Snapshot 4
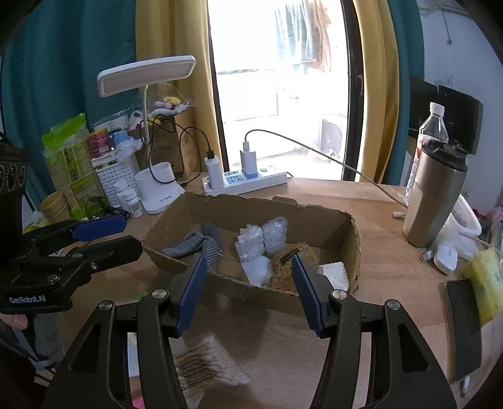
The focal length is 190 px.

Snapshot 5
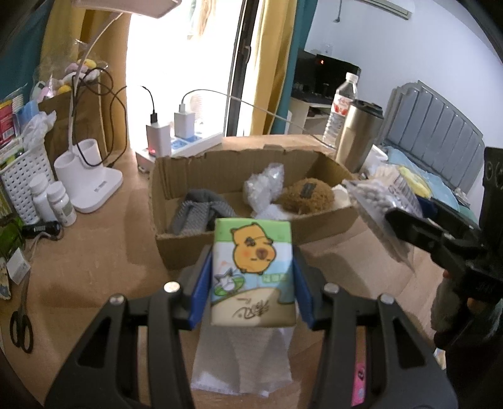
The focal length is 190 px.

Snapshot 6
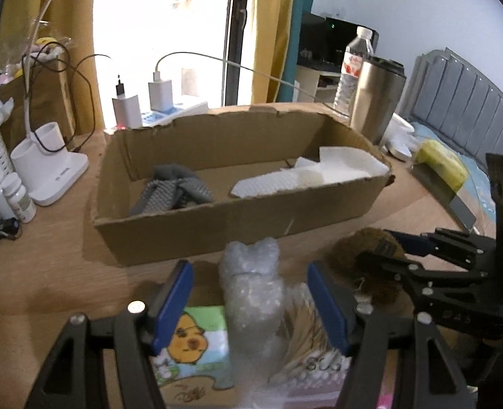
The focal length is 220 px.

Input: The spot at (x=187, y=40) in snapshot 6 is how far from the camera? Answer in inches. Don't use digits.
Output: thirty-six inches
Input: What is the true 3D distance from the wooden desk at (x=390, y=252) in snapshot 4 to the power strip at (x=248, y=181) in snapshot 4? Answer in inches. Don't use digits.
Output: twelve inches
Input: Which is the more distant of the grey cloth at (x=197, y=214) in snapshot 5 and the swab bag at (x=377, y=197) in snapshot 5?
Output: the grey cloth
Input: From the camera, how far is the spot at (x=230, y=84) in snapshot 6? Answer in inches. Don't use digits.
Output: forty-four inches
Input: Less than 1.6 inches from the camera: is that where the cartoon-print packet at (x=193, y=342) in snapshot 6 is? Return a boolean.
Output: false
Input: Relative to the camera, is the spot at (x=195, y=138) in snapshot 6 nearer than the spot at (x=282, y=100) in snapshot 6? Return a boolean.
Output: true
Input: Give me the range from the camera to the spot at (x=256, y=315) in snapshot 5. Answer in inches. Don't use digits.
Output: three inches
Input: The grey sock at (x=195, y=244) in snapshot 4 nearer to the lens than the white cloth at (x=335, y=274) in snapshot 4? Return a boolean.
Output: false
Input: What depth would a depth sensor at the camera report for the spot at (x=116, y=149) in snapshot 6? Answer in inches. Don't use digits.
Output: seven inches
